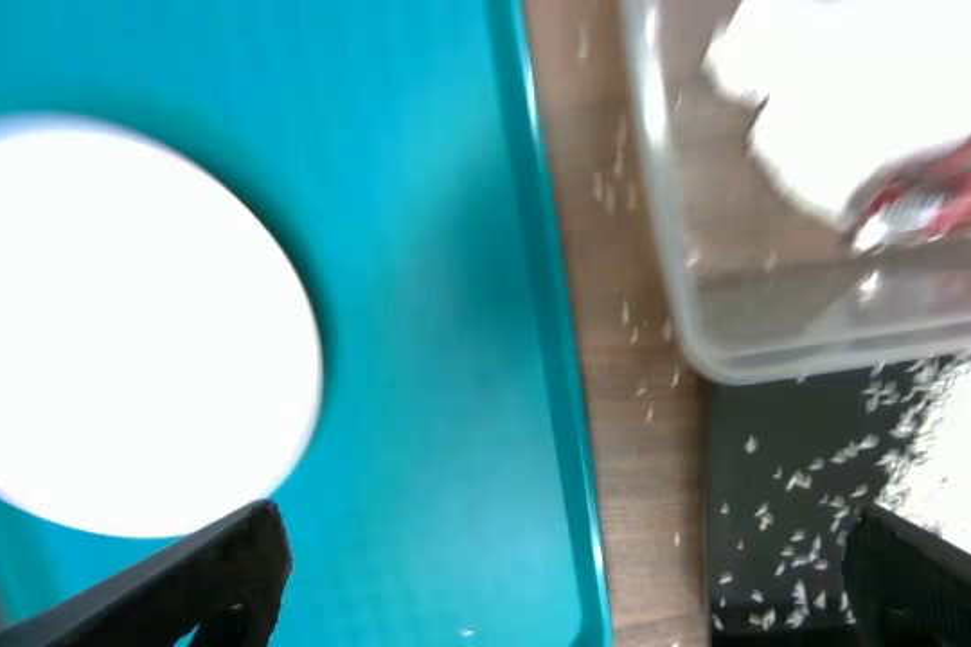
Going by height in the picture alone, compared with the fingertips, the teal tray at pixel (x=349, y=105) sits higher.
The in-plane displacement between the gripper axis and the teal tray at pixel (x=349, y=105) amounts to 4 inches left and 2 inches up.
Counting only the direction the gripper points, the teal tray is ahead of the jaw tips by 8 inches.
